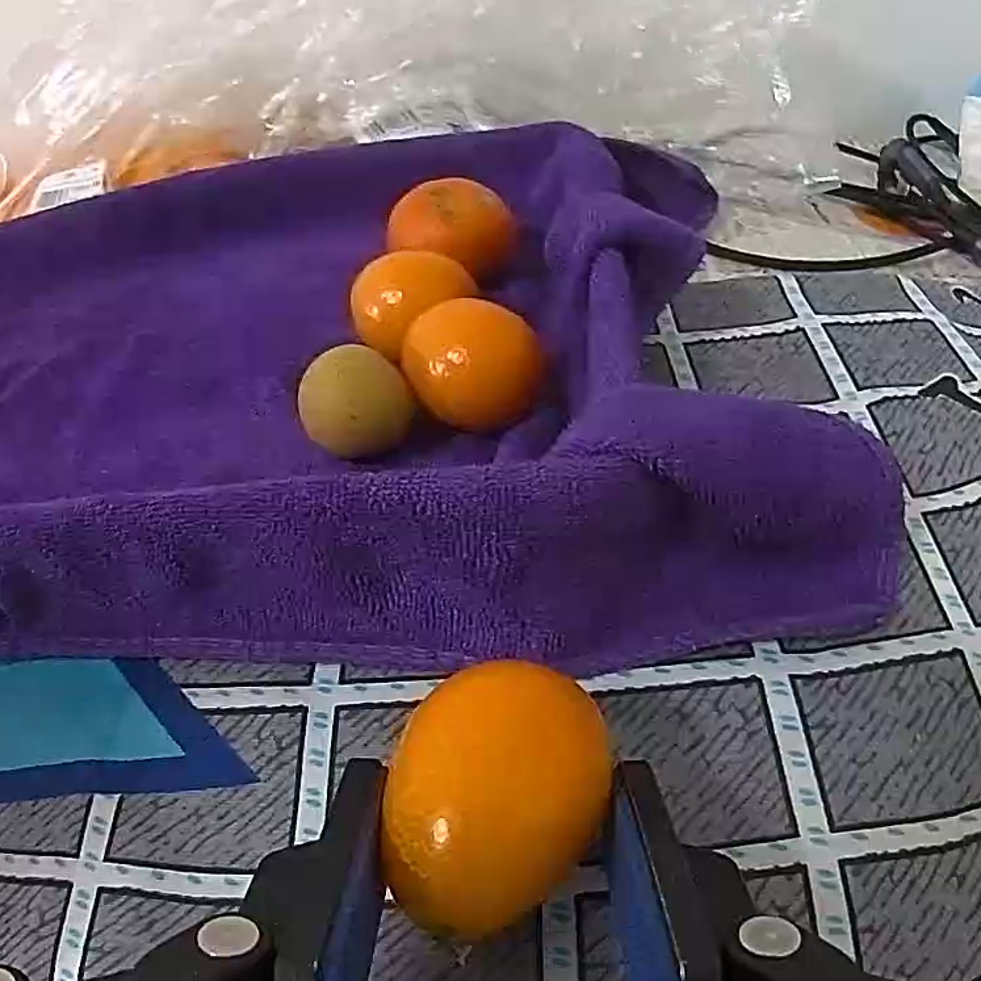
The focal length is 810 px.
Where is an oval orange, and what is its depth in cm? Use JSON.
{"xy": [398, 286], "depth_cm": 20.1}
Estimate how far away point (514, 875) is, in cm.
9.9
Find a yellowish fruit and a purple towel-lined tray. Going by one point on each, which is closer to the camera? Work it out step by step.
Yellowish fruit: at (499, 772), depth ≈ 10.2 cm
Purple towel-lined tray: at (156, 374), depth ≈ 23.1 cm
Compare the depths: 10.2 < 23.1
Closer: yellowish fruit
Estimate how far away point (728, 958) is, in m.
0.075
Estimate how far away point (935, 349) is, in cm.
20.3
